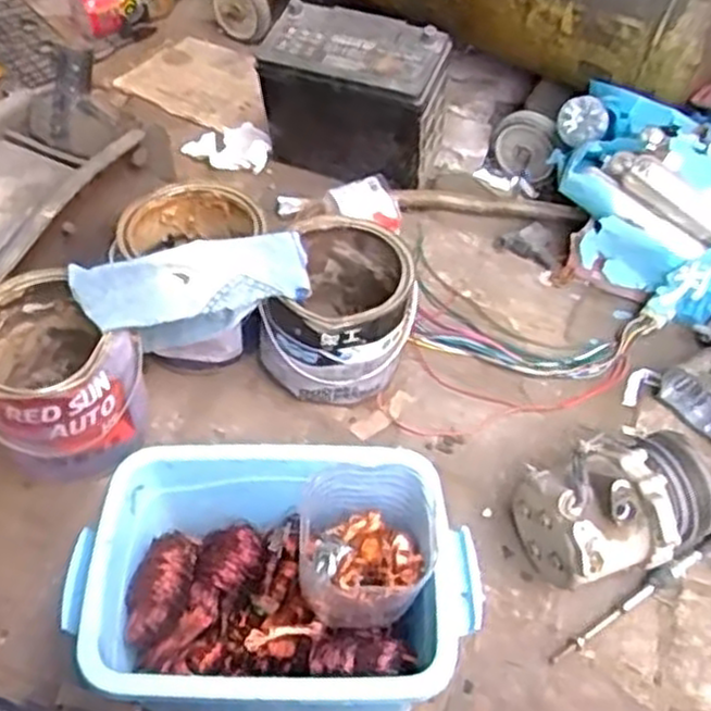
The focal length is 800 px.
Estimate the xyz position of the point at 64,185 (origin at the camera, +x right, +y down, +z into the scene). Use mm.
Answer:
(-341, -199, 920)

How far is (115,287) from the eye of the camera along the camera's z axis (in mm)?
779

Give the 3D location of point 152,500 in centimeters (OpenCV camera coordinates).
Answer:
(-17.2, 12.2, 68.0)

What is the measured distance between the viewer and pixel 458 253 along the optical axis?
1.05m

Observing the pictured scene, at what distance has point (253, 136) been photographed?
119.8cm

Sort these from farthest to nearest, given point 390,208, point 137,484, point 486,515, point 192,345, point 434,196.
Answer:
point 434,196 → point 390,208 → point 192,345 → point 486,515 → point 137,484

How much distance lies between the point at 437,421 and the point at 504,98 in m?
0.65

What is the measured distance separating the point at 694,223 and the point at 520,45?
34.9 cm

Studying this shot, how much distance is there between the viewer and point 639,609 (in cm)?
73.5

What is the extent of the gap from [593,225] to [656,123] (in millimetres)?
143

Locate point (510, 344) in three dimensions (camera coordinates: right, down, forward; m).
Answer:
(0.180, -0.014, 0.935)

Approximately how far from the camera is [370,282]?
3.015ft

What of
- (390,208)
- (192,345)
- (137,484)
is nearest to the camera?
(137,484)

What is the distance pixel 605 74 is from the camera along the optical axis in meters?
0.98

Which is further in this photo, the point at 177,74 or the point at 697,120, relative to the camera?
the point at 177,74

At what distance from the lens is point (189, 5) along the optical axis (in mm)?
1467

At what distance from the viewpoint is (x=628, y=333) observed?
0.93m

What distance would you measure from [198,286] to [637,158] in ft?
1.73

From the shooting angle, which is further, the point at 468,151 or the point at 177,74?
the point at 177,74

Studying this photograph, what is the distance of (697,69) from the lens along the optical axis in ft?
3.01

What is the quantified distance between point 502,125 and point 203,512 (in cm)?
71.4

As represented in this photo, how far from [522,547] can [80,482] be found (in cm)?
44.2

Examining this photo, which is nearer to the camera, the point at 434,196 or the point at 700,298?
the point at 700,298
